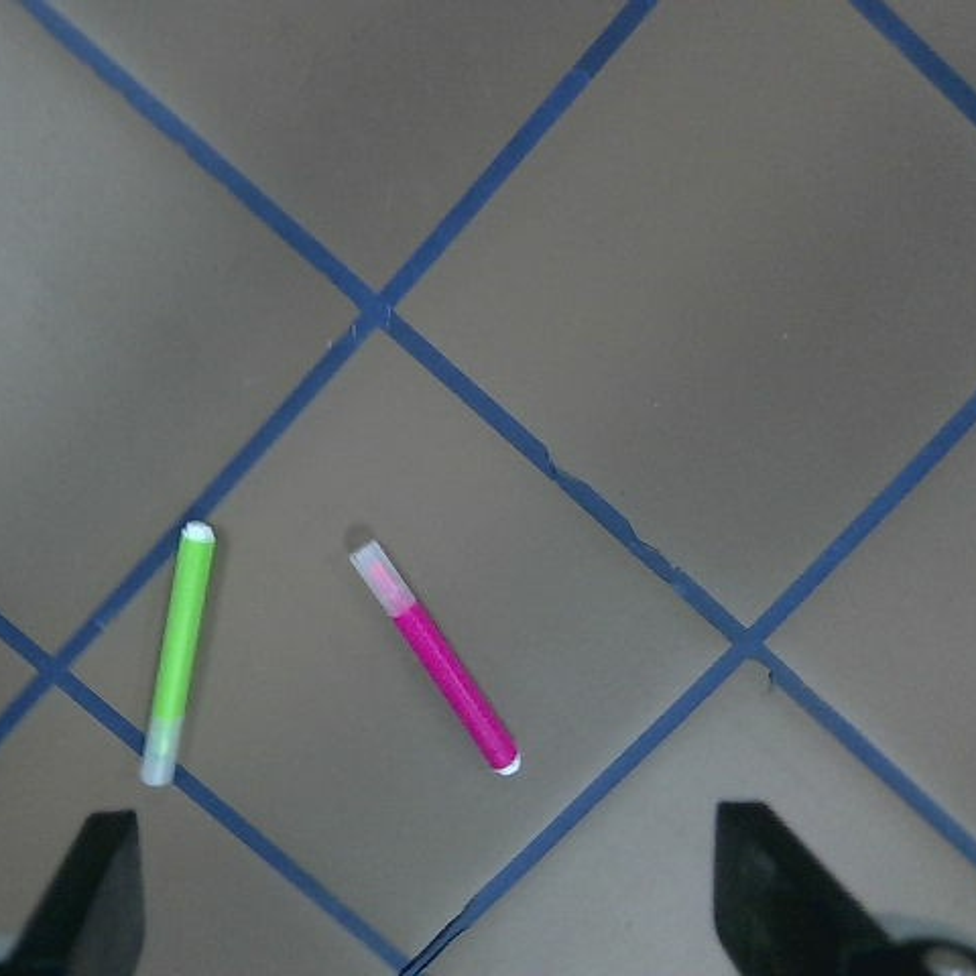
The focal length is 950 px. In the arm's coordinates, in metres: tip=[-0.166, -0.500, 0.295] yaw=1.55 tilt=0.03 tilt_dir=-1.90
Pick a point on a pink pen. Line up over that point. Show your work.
Pink pen: pixel (472, 706)
Going straight down, the gripper lands at: (397, 546)
Error right in the picture ≈ 0.035 m
Error up in the picture ≈ -0.076 m
Picture right, in the arm's axes = (cos(yaw), sin(yaw)) = (cos(1.55), sin(1.55)) = (0.021, 1.000)
Picture up, in the arm's axes = (-sin(yaw), cos(yaw)) = (-1.000, 0.021)
Move = error right × picture right + error up × picture up = 0.035 × (0.021, 1.000) + (-0.076) × (-1.000, 0.021) = (0.077, 0.033) m
Target = tip + move = (-0.166, -0.500) + (0.077, 0.033) = (-0.089, -0.467) m
Distance to move = √(0.077² + 0.033²) = 0.084 m
Lined up before the move (within 0.02 m)? 0.084 ≥ 0.02, so no
